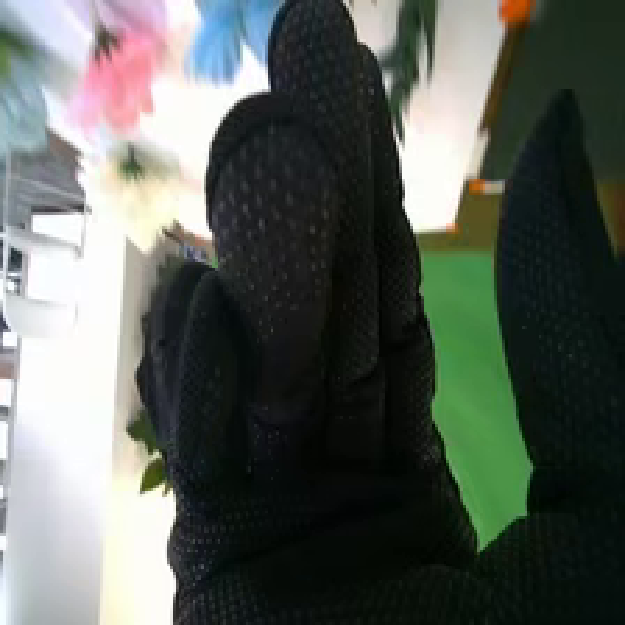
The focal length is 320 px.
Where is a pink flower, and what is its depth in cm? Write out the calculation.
Position in the image: (115, 87)
Endpoints: (84, 77), (147, 87)
Size in pixels = sqrt((147 - 84)^2 + (87 - 77)^2) = 64 px
Physical size ≈ 2.7 cm
Distance from the camera = focal length * physical size / size in pixels = 320 * 2.7 / 64 = 13.5 cm
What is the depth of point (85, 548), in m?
2.58
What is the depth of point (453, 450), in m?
1.10
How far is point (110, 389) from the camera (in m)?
2.68
